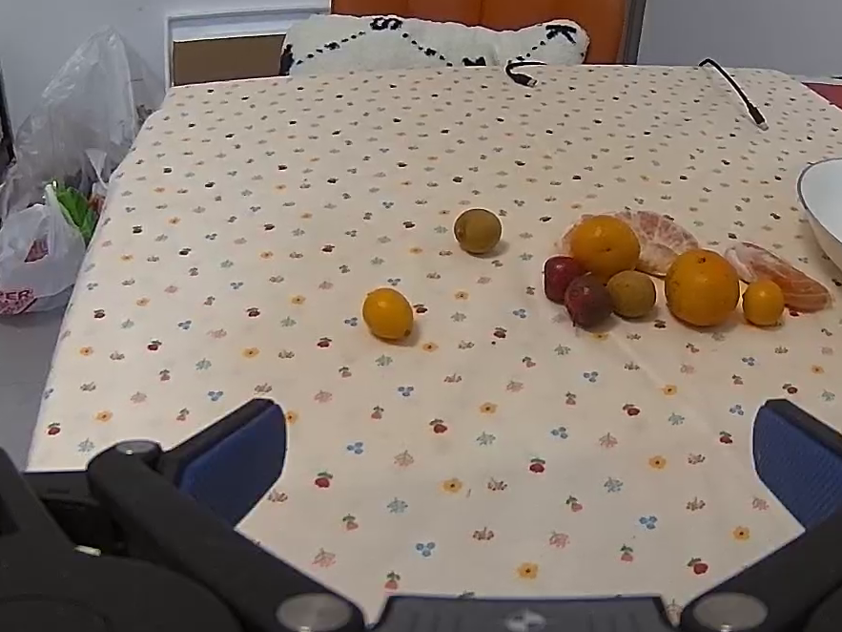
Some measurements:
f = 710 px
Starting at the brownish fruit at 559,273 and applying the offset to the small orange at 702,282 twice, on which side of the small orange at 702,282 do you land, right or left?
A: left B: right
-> B
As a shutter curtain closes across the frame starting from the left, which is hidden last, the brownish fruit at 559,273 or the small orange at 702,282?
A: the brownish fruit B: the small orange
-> B
